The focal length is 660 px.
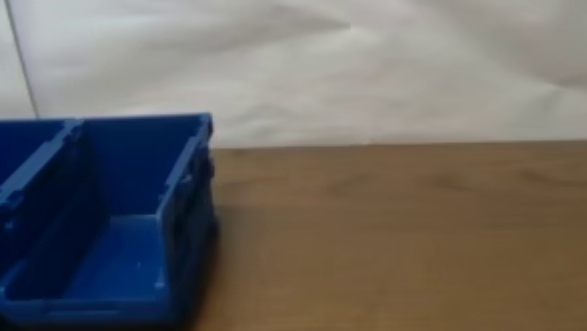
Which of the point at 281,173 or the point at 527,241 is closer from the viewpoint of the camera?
the point at 527,241

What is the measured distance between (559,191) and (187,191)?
30.3 cm

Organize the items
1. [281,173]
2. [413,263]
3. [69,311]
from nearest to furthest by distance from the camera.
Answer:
1. [69,311]
2. [413,263]
3. [281,173]

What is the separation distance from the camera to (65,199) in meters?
0.435

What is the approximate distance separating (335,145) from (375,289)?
0.232m

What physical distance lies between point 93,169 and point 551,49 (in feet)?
1.301

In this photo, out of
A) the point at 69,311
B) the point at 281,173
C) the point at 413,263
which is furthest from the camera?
the point at 281,173

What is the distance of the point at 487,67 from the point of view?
58.6 cm

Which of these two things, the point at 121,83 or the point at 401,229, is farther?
the point at 121,83

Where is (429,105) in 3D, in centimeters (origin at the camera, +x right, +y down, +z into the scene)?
(12.6, -5.4, 60.3)

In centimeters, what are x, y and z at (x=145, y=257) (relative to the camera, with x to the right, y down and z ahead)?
(-10.1, 6.4, 45.5)

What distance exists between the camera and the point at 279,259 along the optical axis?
0.448m

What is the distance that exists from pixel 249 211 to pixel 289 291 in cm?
11.5

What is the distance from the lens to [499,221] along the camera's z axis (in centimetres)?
47.7

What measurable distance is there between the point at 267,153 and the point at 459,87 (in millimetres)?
185

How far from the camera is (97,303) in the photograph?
1.179 feet

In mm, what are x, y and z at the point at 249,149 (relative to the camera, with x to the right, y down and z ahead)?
(-40, -14, 626)

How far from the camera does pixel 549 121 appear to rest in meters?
0.602

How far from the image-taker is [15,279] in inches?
14.40

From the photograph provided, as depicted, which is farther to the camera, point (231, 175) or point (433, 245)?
point (231, 175)

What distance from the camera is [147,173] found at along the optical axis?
0.493m

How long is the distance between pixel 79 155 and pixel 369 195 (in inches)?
8.63

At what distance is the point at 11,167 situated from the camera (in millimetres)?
494
